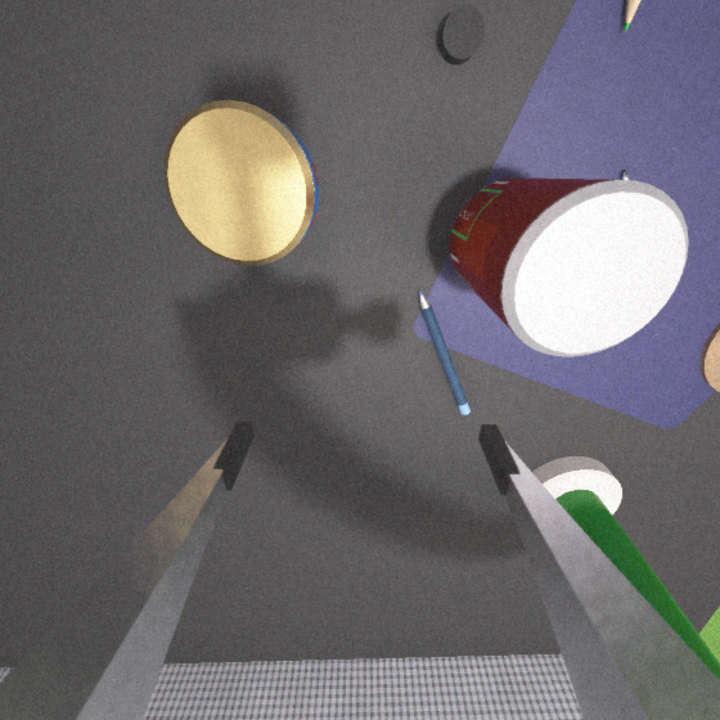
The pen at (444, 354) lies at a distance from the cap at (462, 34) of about 19 centimetres.
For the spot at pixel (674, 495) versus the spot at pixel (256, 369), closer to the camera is the spot at pixel (256, 369).
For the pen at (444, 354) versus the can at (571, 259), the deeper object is the pen.
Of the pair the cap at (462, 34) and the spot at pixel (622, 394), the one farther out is the spot at pixel (622, 394).
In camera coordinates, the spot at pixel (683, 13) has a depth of 19 centimetres.
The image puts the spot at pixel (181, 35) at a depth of 19 centimetres.
